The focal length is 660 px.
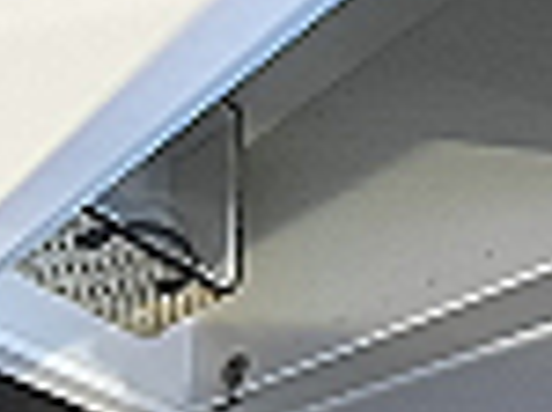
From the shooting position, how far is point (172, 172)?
1208 millimetres

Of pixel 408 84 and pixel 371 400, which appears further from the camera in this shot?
pixel 408 84

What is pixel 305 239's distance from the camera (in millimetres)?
1007

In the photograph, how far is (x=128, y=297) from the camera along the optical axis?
91.1 cm

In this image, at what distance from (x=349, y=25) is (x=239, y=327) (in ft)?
1.696

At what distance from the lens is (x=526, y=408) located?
1.787ft

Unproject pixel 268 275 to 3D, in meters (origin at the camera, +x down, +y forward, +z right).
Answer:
(0.107, 1.022, -0.013)

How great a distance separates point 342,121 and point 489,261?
412 millimetres

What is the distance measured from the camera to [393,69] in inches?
42.46

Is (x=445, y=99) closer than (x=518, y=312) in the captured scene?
No

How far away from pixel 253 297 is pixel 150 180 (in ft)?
0.924

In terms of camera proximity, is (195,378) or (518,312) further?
(195,378)

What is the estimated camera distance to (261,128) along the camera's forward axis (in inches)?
49.37

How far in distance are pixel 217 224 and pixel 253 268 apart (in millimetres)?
94

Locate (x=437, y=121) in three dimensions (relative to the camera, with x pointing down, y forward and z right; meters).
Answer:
(-0.113, 0.942, 0.210)

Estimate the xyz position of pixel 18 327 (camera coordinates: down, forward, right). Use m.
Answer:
(0.162, 0.831, -0.339)

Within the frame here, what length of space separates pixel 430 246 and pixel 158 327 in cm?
40.1

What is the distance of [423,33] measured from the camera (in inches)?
42.39

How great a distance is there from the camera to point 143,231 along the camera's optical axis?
0.822m

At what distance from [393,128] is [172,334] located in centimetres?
45.7

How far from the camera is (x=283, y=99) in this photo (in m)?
1.210
